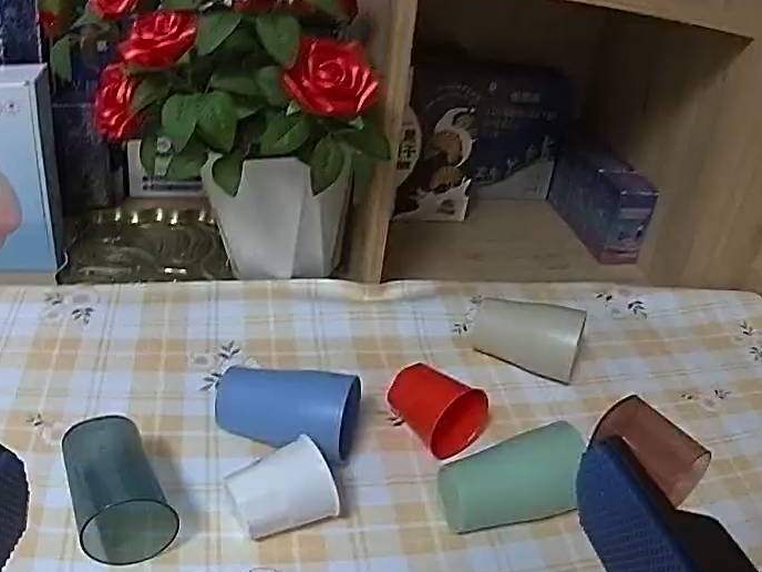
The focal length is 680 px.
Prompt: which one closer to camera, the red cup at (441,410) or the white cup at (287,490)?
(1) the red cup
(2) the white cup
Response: (2)

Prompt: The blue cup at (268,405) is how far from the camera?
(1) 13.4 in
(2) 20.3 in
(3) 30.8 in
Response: (2)

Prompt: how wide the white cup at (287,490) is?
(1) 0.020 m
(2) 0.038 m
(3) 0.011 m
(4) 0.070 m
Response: (4)

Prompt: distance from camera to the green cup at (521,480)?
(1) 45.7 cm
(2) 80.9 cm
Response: (1)

